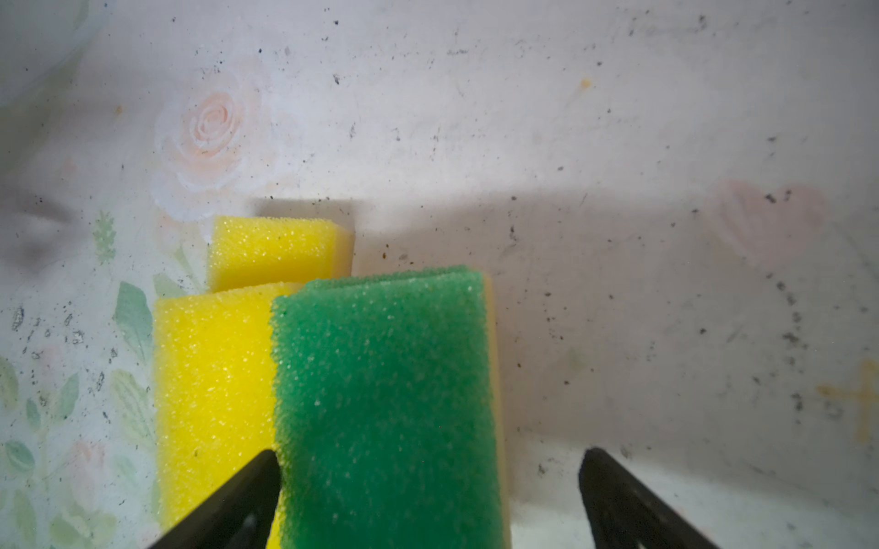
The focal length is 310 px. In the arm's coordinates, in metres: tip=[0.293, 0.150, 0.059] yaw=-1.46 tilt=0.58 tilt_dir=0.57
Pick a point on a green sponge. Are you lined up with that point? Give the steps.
Green sponge: at (389, 408)
Going straight down, the gripper lands at: (433, 462)
Error right in the image ~ -0.010 m
Error up in the image ~ 0.018 m
Image right, in the arm's axes = (cos(yaw), sin(yaw)) = (cos(-1.46), sin(-1.46)) = (0.111, -0.994)
Image up, in the arm's axes = (-sin(yaw), cos(yaw)) = (0.994, 0.111)
Move = error right * image right + error up * image up = -0.010 * (0.111, -0.994) + 0.018 * (0.994, 0.111) = (0.017, 0.012) m
Goal = tip + move = (0.293, 0.150) + (0.017, 0.012) = (0.310, 0.162) m
Distance to move = sqrt(0.017**2 + 0.012**2) = 0.021 m
Lined up (within 0.02 m)? 0.021 >= 0.02, so no
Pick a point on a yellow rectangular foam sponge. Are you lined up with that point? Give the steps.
Yellow rectangular foam sponge: at (215, 367)
Going straight down, the gripper lands at: (433, 462)
Error right in the image ~ -0.096 m
Error up in the image ~ 0.021 m
Image right, in the arm's axes = (cos(yaw), sin(yaw)) = (cos(-1.46), sin(-1.46)) = (0.111, -0.994)
Image up, in the arm's axes = (-sin(yaw), cos(yaw)) = (0.994, 0.111)
Move = error right * image right + error up * image up = -0.096 * (0.111, -0.994) + 0.021 * (0.994, 0.111) = (0.010, 0.098) m
Goal = tip + move = (0.293, 0.150) + (0.010, 0.098) = (0.303, 0.248) m
Distance to move = sqrt(0.010**2 + 0.098**2) = 0.099 m
Lined up (within 0.02 m)? 0.099 >= 0.02, so no
